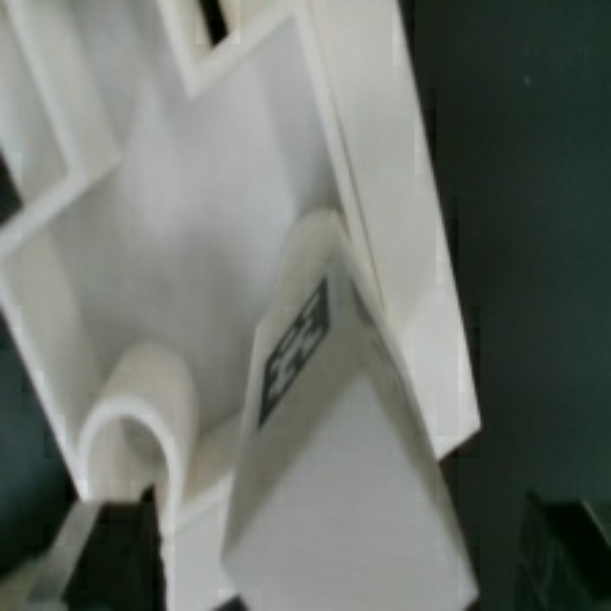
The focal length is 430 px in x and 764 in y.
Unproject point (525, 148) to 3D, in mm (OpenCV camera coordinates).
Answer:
(74, -29, 148)

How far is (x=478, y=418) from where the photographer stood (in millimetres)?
136

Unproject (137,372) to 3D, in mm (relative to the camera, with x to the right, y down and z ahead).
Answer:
(-57, 13, 144)

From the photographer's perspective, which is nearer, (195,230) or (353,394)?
(353,394)

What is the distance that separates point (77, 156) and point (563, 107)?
0.15m

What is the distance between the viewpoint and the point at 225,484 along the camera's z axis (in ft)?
0.46

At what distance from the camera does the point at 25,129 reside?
130 millimetres

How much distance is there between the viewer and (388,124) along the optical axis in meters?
0.12

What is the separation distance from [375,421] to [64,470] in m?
0.15

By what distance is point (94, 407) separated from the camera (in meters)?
0.14

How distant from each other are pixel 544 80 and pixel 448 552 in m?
0.11

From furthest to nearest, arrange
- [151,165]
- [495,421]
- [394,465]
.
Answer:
[495,421]
[151,165]
[394,465]

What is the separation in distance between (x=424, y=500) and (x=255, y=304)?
0.10 m

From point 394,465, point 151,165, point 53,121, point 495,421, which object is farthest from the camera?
point 495,421

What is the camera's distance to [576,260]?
157mm

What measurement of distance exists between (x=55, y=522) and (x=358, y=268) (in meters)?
0.14

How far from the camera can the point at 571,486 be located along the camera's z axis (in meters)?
0.17

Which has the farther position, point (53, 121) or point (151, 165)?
point (151, 165)

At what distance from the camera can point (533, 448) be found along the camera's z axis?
0.17 m

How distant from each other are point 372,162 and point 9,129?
10.7cm

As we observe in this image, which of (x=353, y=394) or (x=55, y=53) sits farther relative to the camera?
(x=55, y=53)

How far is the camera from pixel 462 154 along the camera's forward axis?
5.84 inches

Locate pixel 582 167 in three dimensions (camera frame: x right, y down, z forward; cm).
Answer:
(9.5, -2.6, 15.0)
